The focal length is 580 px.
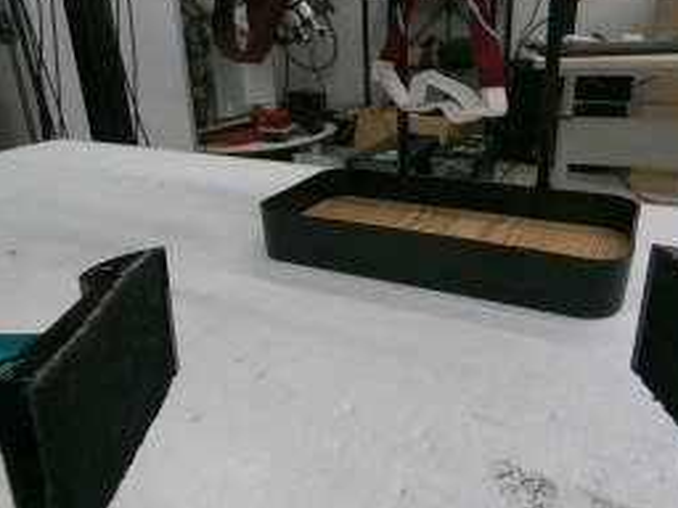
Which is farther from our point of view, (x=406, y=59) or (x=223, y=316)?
(x=406, y=59)

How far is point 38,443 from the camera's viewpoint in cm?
6.3

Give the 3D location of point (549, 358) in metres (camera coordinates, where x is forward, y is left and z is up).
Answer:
(0.232, -0.085, -0.042)

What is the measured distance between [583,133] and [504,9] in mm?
1403

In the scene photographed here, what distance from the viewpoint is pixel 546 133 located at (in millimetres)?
338

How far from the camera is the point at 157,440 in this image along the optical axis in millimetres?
199

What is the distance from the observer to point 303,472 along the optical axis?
183 millimetres

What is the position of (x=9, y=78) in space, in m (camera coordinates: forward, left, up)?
(2.009, 1.149, 0.615)

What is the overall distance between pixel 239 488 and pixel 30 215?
1.110ft

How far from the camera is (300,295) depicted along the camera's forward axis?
29.4 centimetres

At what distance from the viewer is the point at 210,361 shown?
242 mm

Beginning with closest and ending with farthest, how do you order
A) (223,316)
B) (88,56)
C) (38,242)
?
(223,316)
(38,242)
(88,56)

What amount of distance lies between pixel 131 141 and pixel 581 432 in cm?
146.5

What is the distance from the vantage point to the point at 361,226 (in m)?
0.296

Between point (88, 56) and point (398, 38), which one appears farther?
point (88, 56)

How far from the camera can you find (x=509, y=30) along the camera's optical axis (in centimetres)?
292.2

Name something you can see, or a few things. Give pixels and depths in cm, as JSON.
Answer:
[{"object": "tray", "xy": [446, 271], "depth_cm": 28.3}]

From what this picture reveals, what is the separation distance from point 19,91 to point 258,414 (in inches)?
86.34
